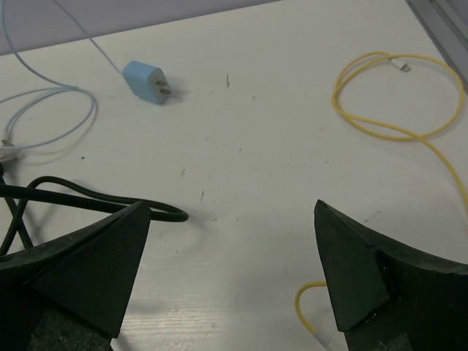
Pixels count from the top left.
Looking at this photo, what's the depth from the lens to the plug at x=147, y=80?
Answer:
12.7 inches
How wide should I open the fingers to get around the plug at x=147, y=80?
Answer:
2.3 inches
